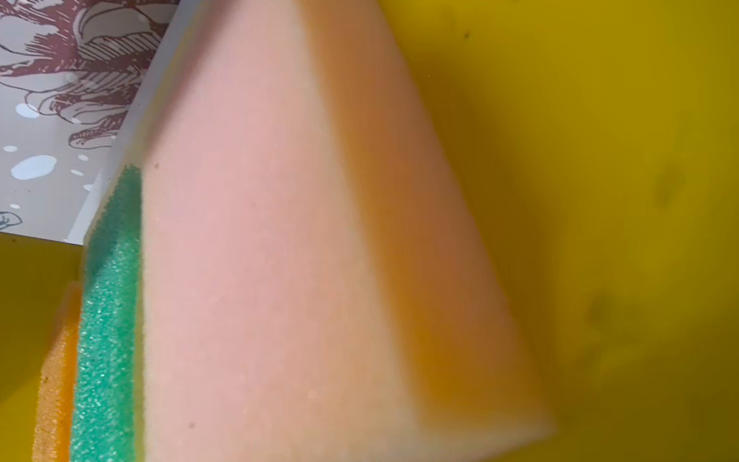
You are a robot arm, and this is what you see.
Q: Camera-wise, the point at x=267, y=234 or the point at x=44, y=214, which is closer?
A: the point at x=267, y=234
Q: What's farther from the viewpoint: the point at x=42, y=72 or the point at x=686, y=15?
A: the point at x=42, y=72
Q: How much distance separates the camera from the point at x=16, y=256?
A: ~12.7 in
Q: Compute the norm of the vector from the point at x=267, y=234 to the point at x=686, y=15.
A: ~2.4 in
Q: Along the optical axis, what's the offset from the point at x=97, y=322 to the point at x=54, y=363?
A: ~2.6 in
